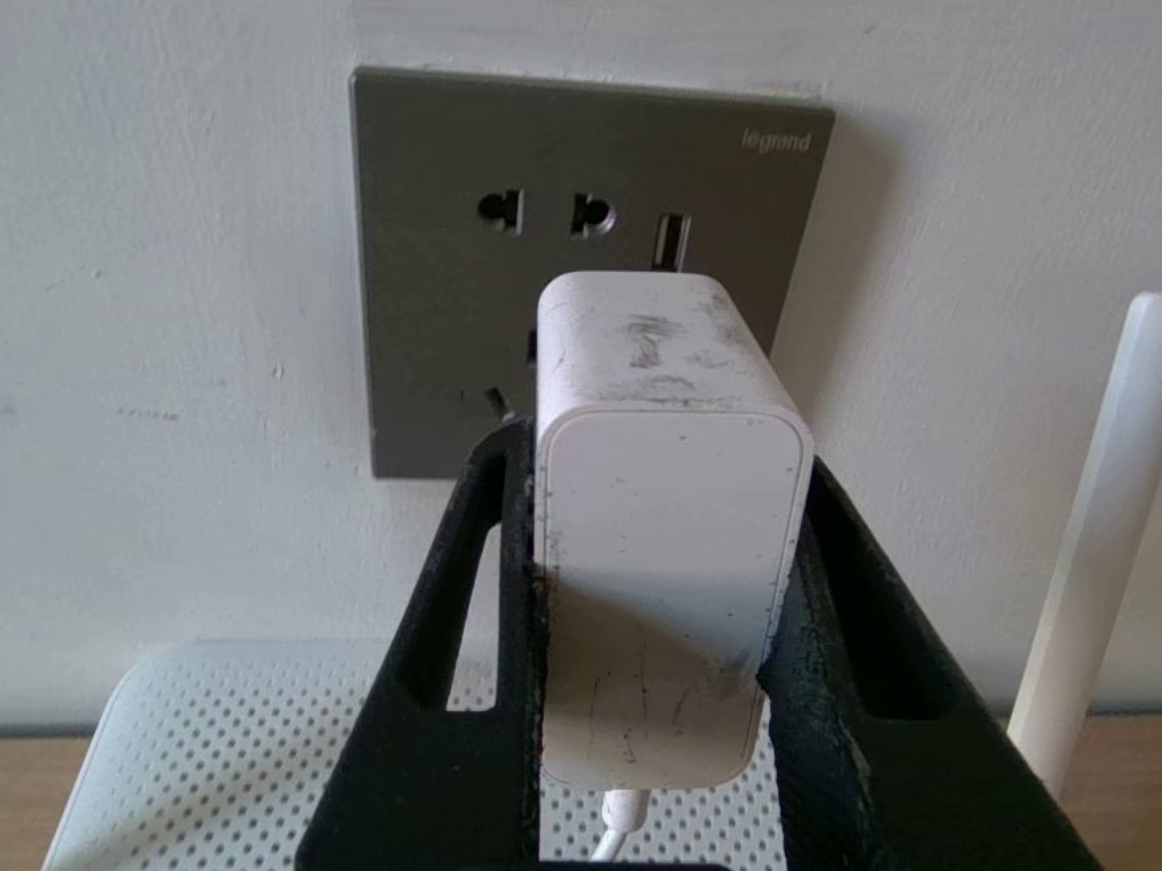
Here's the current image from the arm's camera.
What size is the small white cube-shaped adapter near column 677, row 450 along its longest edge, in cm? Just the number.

6.6

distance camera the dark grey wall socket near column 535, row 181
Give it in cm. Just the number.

16.3

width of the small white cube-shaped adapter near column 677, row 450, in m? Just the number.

0.027

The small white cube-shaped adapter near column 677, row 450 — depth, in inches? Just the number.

3.4

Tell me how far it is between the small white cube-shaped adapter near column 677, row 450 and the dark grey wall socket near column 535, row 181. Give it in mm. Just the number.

95

